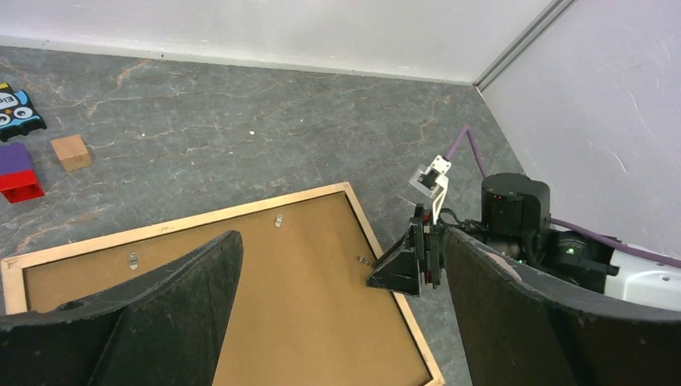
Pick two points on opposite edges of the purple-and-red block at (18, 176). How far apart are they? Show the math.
True size ≈ 6.4 cm
Opposite edges: (10, 144), (24, 200)
Size in the image = √((24 - 10)² + (200 - 144)²) = 58 px
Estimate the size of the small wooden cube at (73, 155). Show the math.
True size ≈ 4.0 cm
Opposite edges: (65, 137), (79, 168)
Size in the image = √((79 - 65)² + (168 - 137)²) = 34 px
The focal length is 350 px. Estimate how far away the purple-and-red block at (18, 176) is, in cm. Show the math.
Distance from the camera = focal length × true size / size in the image = 350 × 6.4 / 58 = 38.6 cm
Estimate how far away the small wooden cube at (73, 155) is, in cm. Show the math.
Distance from the camera = focal length × true size / size in the image = 350 × 4.0 / 34 = 41.2 cm
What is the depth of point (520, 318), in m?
0.084
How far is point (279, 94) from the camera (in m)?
0.634
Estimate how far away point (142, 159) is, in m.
0.478
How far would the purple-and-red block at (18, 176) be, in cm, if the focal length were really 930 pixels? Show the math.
Distance from the camera = focal length × true size / size in the image = 930 × 6.4 / 58 = 102.6 cm
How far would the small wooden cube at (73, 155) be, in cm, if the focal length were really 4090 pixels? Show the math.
Distance from the camera = focal length × true size / size in the image = 4090 × 4.0 / 34 = 481.2 cm
